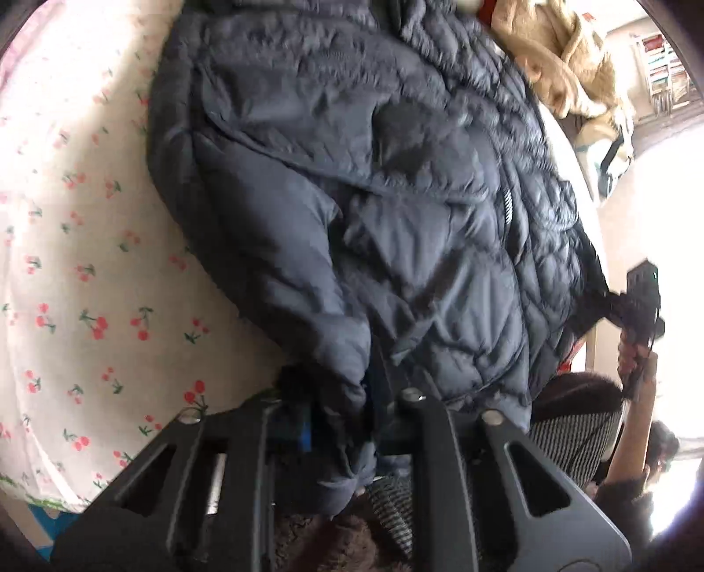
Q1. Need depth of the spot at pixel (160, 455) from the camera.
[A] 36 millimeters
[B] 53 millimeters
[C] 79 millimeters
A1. B

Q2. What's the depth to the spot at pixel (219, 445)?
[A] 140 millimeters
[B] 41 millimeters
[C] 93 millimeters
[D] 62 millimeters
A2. D

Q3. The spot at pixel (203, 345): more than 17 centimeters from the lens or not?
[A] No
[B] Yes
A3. A

